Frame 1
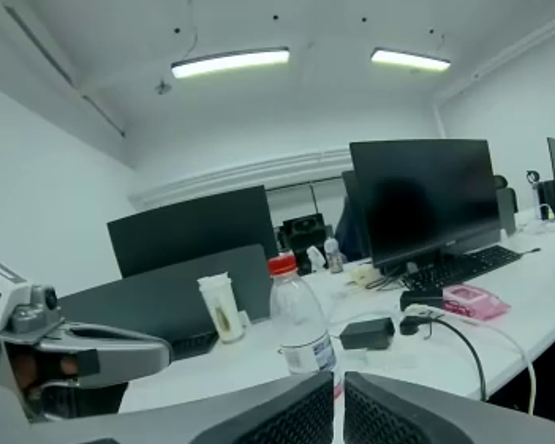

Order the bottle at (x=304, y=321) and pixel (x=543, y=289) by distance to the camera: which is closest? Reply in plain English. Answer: Of the bottle at (x=304, y=321) and pixel (x=543, y=289), the one in front from the camera's view is the bottle at (x=304, y=321).
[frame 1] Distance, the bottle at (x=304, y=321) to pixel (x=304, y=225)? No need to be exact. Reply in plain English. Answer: Measured point to point, the bottle at (x=304, y=321) and pixel (x=304, y=225) are 2.8 m apart.
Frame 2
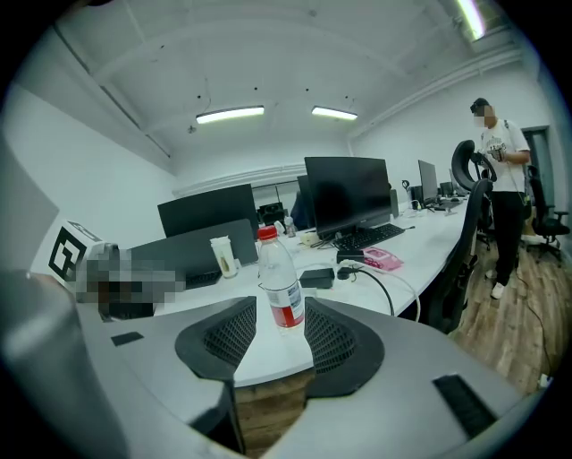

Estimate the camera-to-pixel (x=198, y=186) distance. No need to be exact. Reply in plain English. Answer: Seen from the camera, pixel (x=198, y=186) lies at a depth of 2.8 m.
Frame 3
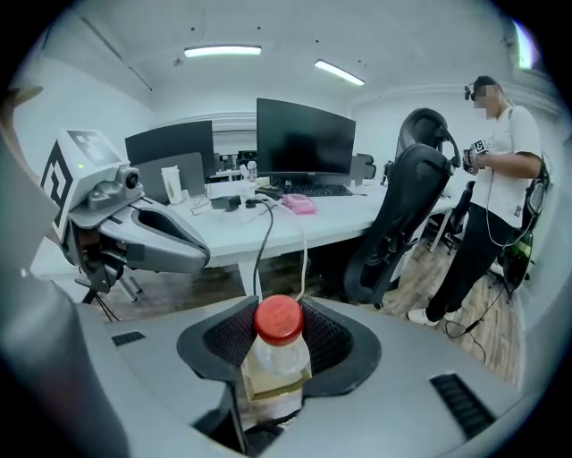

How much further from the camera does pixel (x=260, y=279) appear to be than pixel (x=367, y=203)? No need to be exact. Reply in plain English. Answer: Measured from the camera, pixel (x=260, y=279) sits behind pixel (x=367, y=203) by 0.5 m.
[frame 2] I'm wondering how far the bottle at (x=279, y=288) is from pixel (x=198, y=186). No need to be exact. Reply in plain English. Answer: Pixel (x=198, y=186) and the bottle at (x=279, y=288) sit about 3.4 m from each other.
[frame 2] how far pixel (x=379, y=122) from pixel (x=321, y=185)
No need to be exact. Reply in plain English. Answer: The vector from pixel (x=379, y=122) to pixel (x=321, y=185) has a length of 3.9 m.
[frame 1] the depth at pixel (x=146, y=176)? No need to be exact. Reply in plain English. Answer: The distance between the lens and pixel (x=146, y=176) is 3.3 m.
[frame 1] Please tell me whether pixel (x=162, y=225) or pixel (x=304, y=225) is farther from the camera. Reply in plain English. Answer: Between pixel (x=162, y=225) and pixel (x=304, y=225), the more distant from the lens is pixel (x=304, y=225).
